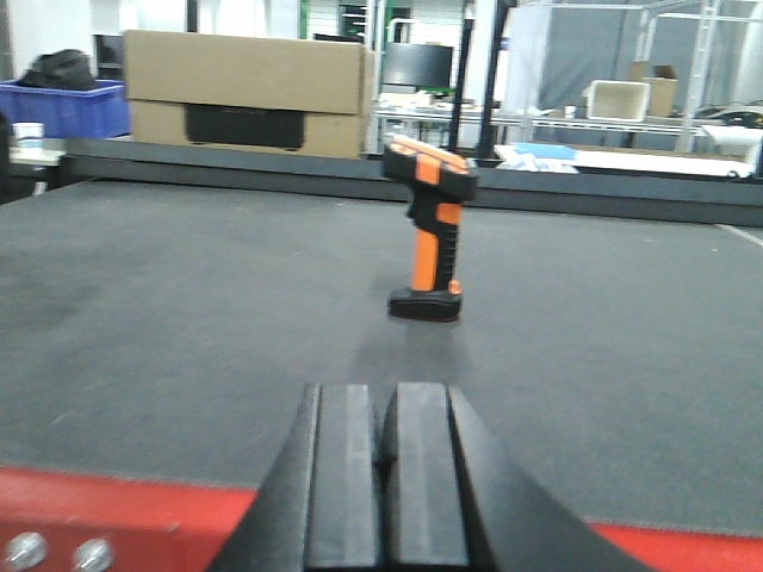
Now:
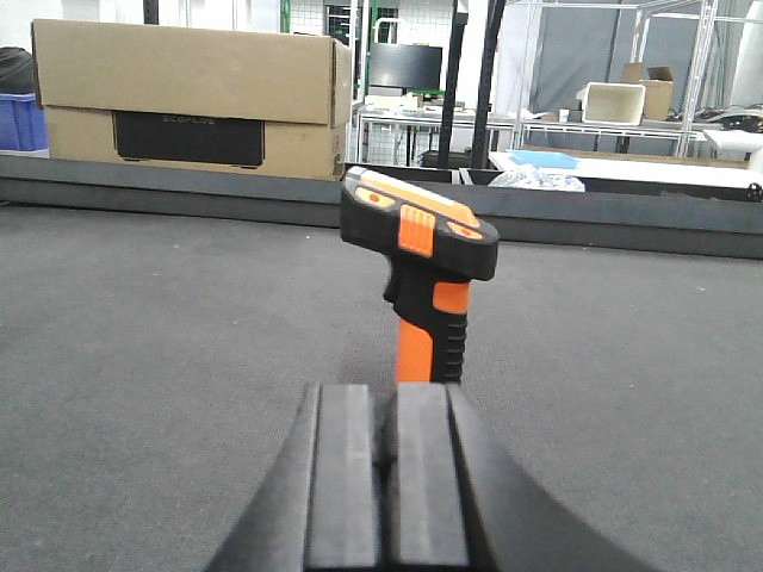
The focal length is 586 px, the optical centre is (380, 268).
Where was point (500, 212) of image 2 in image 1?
[495, 185]
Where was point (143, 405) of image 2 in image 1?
[247, 292]
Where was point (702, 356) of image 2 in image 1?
[634, 278]
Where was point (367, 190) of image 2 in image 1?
[398, 144]
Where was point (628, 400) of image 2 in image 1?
[572, 299]
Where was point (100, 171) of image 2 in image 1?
[174, 152]
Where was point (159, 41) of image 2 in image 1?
[222, 47]
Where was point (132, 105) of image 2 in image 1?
[200, 99]
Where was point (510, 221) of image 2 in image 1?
[503, 192]
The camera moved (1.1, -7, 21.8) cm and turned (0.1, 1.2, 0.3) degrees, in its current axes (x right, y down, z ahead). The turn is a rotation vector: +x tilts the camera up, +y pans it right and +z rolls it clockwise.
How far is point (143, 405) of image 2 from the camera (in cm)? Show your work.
Match in image 1: (247, 292)
Lens distortion: small
With the camera's turn undone = (247, 292) rotated by (-0.1, -1.2, -0.3) degrees = (234, 294)
Parallax in y = 294 - 405 = -111 px
Pixels from centre = 294 - 268 = 26 px
Depth = (focal length * move down - pixels from centre * move ahead) / parallax = (586 * (-7) - 26 * 21.8) / (-111) = (-4102 - 566.8) / (-111) = -4668.8 / (-111) = 42.1 cm
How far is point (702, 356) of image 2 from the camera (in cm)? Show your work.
Match in image 1: (634, 278)
Lens distortion: small
With the camera's turn undone = (634, 278) rotated by (-0.1, -1.2, -0.3) degrees = (620, 278)
Parallax in x = 620 - 702 = -82 px
Pixels from centre = 620 - 380 = 240 px
Depth = (focal length * move right - pixels from centre * move ahead) / parallax = (586 * 1.1 - 240 * 21.8) / (-82) = (644.6 - 5232) / (-82) = -4587.4 / (-82) = 55.9 cm
